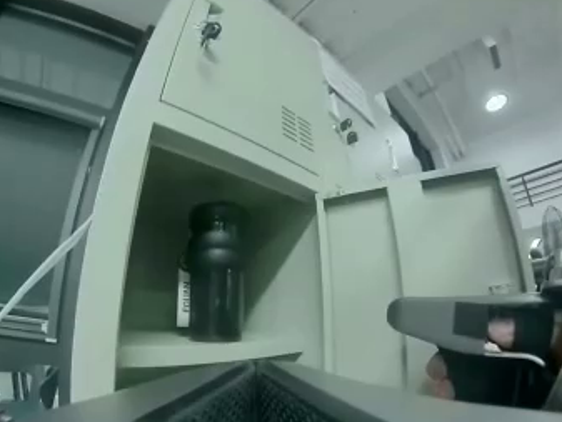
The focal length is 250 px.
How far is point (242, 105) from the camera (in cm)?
31.7
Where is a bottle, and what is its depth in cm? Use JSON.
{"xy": [212, 272], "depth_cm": 33.2}
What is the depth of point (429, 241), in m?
0.283
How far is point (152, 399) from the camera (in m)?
0.070
